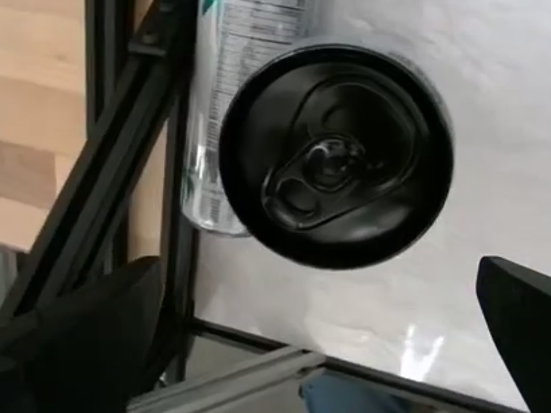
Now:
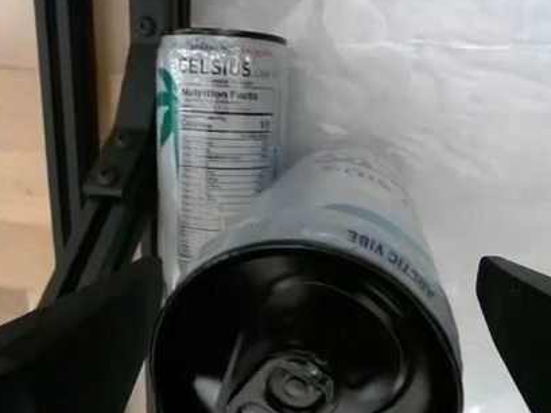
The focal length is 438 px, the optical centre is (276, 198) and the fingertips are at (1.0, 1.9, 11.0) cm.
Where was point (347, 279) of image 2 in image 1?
[378, 84]
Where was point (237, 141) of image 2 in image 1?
[275, 15]
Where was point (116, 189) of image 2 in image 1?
[160, 48]
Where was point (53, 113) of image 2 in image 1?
out of view
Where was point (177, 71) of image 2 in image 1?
out of view
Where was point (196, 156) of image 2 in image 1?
[235, 25]
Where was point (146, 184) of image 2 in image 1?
[185, 51]
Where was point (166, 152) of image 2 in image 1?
[207, 21]
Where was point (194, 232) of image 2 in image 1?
[225, 96]
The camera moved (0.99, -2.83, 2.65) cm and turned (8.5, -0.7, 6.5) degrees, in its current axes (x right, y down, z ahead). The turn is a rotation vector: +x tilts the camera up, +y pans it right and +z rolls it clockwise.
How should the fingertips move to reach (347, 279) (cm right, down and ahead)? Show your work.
Match in image 1: (378, 84)
Lens distortion: small
With the camera's turn undone = (378, 84) rotated by (-8.5, 0.7, -6.5) degrees = (371, 140)
Shift in y = 140 - 279 = -139 px
Pixels from centre = 140 - 198 = -58 px
Depth = (focal length * move down - pixels from centre * move ahead) / shift = (438 * (-2.83) - (-58) * 2.65) / (-139) = (-1239.54 - (-153.7)) / (-139) = -1085.84 / (-139) = 7.8 cm
Right of the camera = (x - centre x) * depth / focal length = (347 - 276) * 7.8 / 438 = 1.3 cm
Down from the camera = (y - centre y) * depth / focal length = (279 - 198) * 7.8 / 438 = 1.4 cm
From the fingertips = (right, down, depth) - fingertips = (1.3, 1.4, 7.8) - (1.0, 1.9, 11.0) = (0.3, -0.5, -3.2) cm
Between the fingers? maybe
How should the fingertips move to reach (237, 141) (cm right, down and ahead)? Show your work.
Match in image 1: (275, 15)
Lens distortion: small
With the camera's turn undone = (275, 15) rotated by (-8.5, 0.7, -6.5) degrees = (264, 88)
Shift in y = 88 - 141 = -53 px
Pixels from centre = 88 - 198 = -110 px
Depth = (focal length * move down - pixels from centre * move ahead) / shift = (438 * (-2.83) - (-110) * 2.65) / (-53) = (-1239.54 - (-291.5)) / (-53) = -948.04 / (-53) = 17.9 cm
Right of the camera = (x - centre x) * depth / focal length = (237 - 276) * 17.9 / 438 = -1.6 cm
Down from the camera = (y - centre y) * depth / focal length = (141 - 198) * 17.9 / 438 = -2.3 cm
From the fingertips = (right, down, depth) - fingertips = (-1.6, -2.3, 17.9) - (1.0, 1.9, 11.0) = (-2.6, -4.2, 6.9) cm
Between the fingers? no
